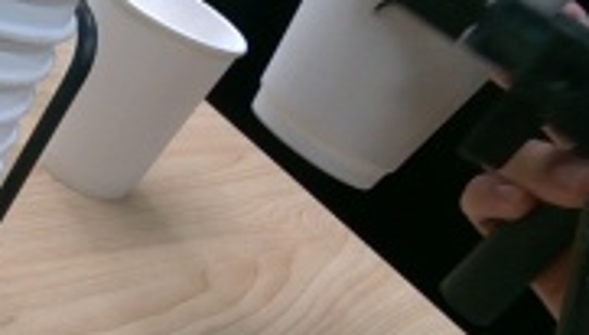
[request] Tell me: the point at (509,30) or the point at (141,102), which is nearer the camera?
[reply] The point at (509,30) is closer.
[request] Of the point at (554,86) and the point at (170,160), is the latter farther from the camera?
[reply] Yep
[request] Am I right that the point at (336,232) is closer to the camera than the point at (466,8), or not?
[reply] Nope
[request] From this vantage point, how far off is the point at (395,157)? A rough figure will do.
[reply] It's roughly 27 centimetres from the lens.
[request] The point at (509,30) is how far from the point at (554,86)? A rough figure will do.
[reply] 2 centimetres
